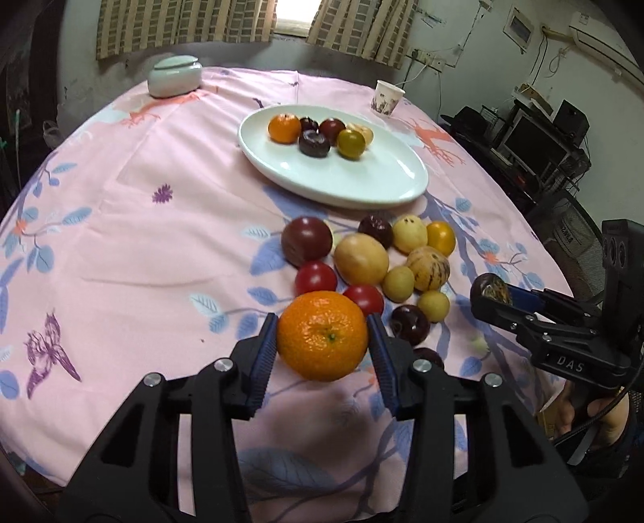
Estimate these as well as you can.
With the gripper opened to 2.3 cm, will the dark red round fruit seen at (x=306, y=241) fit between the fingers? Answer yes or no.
no
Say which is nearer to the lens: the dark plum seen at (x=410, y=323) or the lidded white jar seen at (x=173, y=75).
the dark plum
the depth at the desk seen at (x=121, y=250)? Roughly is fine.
16 cm
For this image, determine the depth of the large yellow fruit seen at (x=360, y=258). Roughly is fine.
18 cm
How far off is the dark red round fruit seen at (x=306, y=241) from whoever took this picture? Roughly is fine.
18 cm
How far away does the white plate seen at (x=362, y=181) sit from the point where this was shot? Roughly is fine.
30 cm
